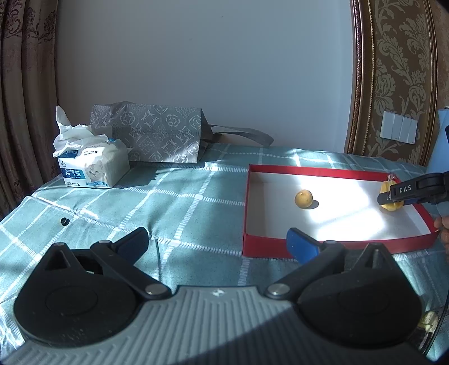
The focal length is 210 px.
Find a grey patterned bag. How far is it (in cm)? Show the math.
Pixel: (161, 133)
Opposite edges: (178, 162), (183, 107)
Size in the image = sqrt((183 - 178)^2 + (162 - 107)^2) = 55 px
Real size ≈ 11.4 cm
Distance from the camera = focal length * real size / size in the image = 210 * 11.4 / 55 = 43.5 cm
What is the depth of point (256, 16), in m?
0.52
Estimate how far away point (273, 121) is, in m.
0.67
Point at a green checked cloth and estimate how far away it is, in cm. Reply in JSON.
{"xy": [190, 207], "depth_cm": 31.1}
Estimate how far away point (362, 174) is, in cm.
34.2
